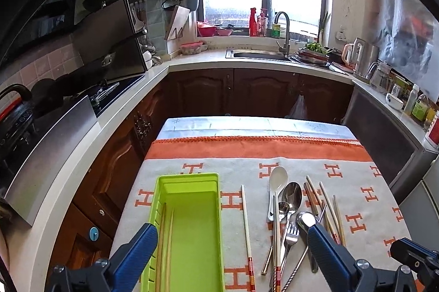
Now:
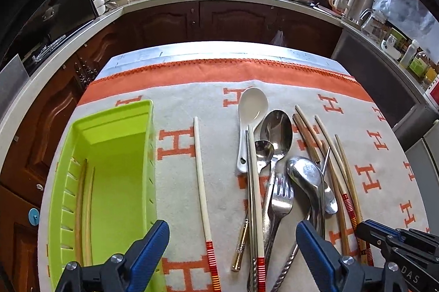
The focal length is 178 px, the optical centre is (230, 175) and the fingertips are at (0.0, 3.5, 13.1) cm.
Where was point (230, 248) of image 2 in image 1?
[261, 262]
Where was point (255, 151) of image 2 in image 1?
[278, 208]
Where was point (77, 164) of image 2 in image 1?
[161, 205]
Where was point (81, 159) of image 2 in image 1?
[162, 202]
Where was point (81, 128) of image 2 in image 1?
[164, 181]
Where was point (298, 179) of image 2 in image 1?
[303, 225]
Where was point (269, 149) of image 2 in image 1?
[286, 207]
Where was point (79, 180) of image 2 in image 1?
[161, 215]
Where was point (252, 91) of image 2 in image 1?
[278, 168]
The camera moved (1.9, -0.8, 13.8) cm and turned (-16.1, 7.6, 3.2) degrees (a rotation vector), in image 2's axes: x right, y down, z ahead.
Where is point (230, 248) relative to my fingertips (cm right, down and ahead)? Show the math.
Match in image 1: (261, 262)
Lens distortion: too large to triangulate
Depth by eye ≈ 15.5 cm
Right of the camera ≈ 0.0 cm
Down from the camera ≈ 6.8 cm
From the fingertips = (right, down, depth) - fingertips = (0.0, 6.8, 15.5) - (0.0, 3.5, 13.1) = (0.0, 3.3, 2.4) cm
If I closed now, would that point be between the fingertips? no
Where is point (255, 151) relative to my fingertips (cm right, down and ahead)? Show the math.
Match in image 1: (278, 208)
Lens distortion: small
Corrected for the turn = (278, 208) rotated by (16.1, -7.6, -3.2) degrees = (253, 155)
Disparity in y = 155 - 151 = 4 px, too small to triangulate
Depth by eye ≈ 19.2 cm
Right of the camera = (x - centre x) · depth / focal length = (255 - 230) · 19.2 / 178 = 2.7 cm
Down from the camera = (y - centre y) · depth / focal length = (151 - 175) · 19.2 / 178 = -2.6 cm
From the fingertips = (right, down, depth) - fingertips = (2.7, -2.6, 19.2) - (0.0, 3.5, 13.1) = (2.7, -6.1, 6.1) cm
If I closed now, would that point be between the fingertips? no
